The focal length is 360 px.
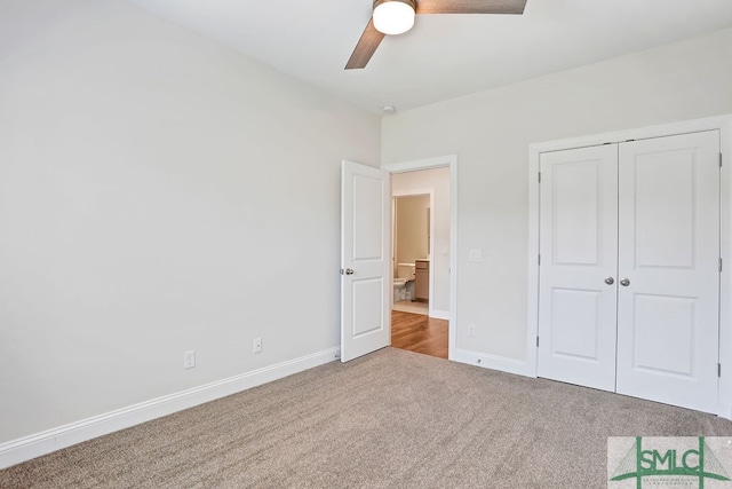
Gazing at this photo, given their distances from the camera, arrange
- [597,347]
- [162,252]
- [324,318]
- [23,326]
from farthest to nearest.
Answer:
[324,318] → [597,347] → [162,252] → [23,326]

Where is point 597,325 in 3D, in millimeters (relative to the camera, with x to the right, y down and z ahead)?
(1917, 672, 2971)

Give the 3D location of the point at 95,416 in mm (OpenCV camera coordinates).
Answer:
(-1644, 1043, 2182)

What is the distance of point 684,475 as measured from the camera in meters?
1.83

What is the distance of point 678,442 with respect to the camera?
213cm

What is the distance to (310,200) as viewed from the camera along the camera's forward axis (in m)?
3.48

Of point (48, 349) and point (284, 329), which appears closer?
point (48, 349)

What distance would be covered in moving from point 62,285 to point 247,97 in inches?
73.0

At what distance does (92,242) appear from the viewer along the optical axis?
85.3 inches

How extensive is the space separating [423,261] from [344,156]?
3.86 metres

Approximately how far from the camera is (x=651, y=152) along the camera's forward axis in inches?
108

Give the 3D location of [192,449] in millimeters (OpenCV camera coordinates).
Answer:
(-997, 1178, 2064)

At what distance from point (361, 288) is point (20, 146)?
2.81m

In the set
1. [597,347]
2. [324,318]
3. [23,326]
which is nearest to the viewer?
[23,326]

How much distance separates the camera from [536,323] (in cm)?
323

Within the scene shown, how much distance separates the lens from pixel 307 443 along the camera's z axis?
83.7 inches

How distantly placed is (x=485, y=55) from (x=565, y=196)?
135 centimetres

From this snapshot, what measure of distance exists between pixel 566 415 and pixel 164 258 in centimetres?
299

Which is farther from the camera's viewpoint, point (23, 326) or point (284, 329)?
point (284, 329)

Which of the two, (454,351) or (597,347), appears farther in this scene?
(454,351)

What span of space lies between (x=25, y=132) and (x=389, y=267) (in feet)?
10.6

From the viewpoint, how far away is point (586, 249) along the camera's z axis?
3.01 m

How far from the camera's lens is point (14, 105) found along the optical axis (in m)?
1.91
